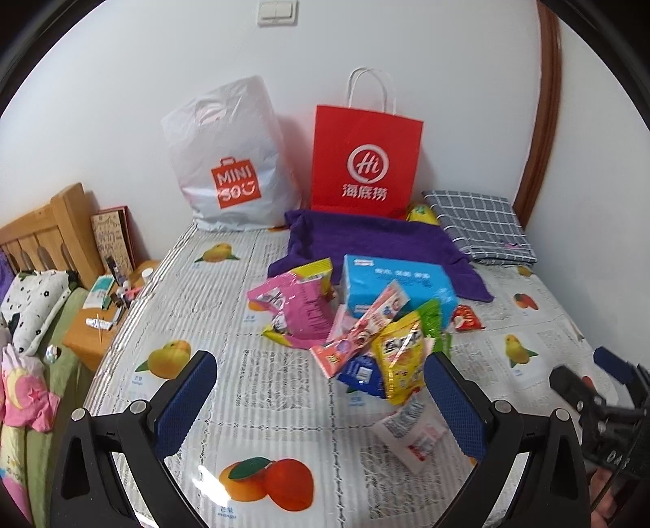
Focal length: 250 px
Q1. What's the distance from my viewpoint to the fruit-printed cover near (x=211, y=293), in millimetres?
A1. 354

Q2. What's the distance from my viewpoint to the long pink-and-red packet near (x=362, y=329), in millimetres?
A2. 251

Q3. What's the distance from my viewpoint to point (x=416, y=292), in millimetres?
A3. 300

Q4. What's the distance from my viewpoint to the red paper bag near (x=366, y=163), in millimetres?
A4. 467

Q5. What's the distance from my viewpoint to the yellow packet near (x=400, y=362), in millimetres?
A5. 221

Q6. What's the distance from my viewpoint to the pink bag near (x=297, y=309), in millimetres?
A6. 267

